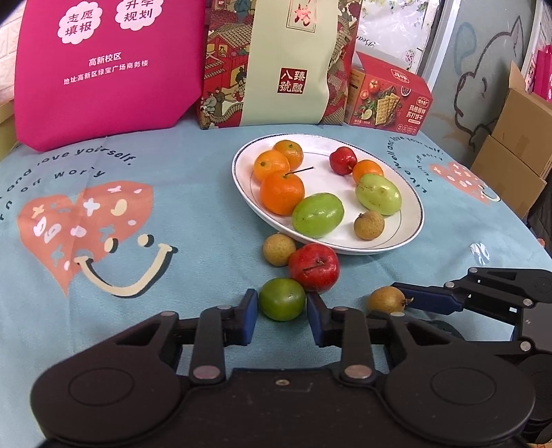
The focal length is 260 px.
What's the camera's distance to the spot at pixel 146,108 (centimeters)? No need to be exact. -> 29
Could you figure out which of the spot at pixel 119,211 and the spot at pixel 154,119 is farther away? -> spot at pixel 154,119
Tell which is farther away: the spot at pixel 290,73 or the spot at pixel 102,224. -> spot at pixel 290,73
